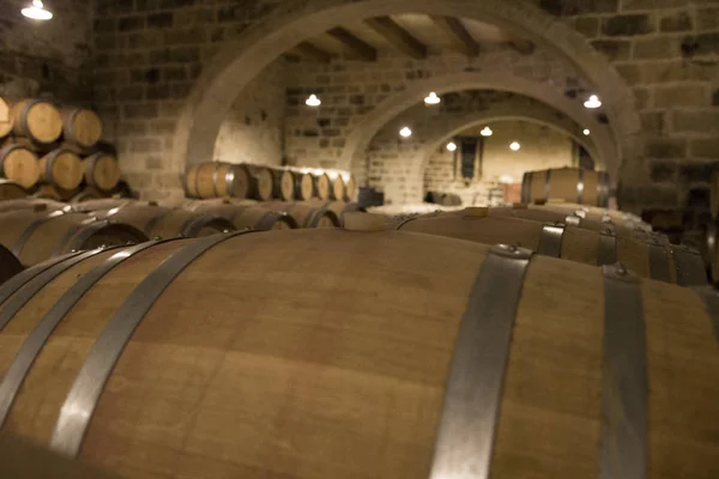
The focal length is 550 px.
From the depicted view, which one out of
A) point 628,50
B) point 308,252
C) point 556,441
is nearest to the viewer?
point 556,441

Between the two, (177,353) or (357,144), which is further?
(357,144)

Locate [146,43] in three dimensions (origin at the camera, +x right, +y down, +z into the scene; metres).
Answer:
(-3.19, -2.94, 8.30)

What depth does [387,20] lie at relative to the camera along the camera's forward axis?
31.0ft

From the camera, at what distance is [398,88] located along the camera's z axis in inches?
468

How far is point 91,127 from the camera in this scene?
7.94 meters

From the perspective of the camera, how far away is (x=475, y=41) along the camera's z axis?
34.8 ft

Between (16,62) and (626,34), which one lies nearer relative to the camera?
(626,34)

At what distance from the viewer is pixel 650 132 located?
5.78 m

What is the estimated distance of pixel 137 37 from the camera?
837cm

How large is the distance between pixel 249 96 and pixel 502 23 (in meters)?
6.94

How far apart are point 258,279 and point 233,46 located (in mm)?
6988

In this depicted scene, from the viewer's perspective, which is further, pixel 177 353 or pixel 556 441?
pixel 177 353

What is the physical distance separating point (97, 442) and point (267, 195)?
772 cm

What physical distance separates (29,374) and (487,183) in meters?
21.8

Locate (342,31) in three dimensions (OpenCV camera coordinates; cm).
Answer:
(-32, -382, 1017)

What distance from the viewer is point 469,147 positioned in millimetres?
22156

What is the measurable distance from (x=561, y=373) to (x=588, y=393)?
53 mm

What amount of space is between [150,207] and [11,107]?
3.96 m

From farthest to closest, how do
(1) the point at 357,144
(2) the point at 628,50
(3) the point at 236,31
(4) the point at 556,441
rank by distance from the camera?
(1) the point at 357,144
(3) the point at 236,31
(2) the point at 628,50
(4) the point at 556,441

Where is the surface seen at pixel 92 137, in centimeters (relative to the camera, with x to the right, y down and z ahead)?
(-385, -148, 800)

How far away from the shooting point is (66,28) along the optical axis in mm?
8367

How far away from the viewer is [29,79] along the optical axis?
7961 mm
